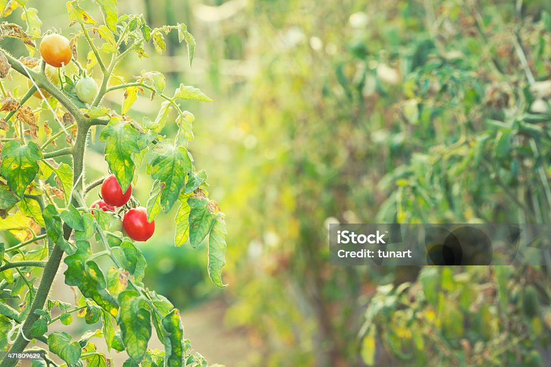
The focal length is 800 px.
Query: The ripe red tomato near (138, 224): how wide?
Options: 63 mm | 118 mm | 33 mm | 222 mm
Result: 33 mm
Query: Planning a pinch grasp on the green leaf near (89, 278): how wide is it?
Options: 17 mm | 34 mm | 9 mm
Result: 34 mm
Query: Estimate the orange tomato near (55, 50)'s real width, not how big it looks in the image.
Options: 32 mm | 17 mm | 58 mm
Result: 32 mm
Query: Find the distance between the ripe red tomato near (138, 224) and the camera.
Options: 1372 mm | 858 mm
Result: 858 mm
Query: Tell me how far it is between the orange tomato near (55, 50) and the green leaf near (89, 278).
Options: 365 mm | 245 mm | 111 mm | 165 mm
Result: 245 mm
